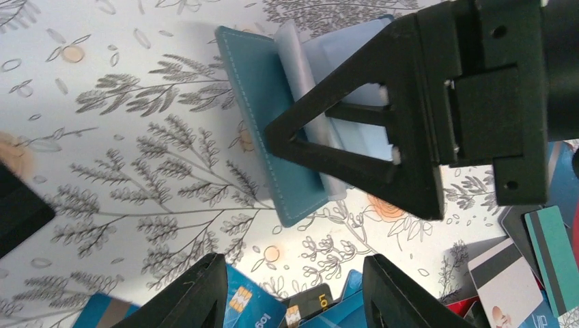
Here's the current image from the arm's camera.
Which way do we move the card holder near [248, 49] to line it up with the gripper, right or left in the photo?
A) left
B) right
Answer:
B) right
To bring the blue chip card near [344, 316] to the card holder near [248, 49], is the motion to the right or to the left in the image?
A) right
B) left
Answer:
B) left
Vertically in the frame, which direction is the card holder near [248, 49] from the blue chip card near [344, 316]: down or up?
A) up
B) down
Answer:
A) up
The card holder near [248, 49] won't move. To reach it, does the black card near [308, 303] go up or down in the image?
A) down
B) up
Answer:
B) up
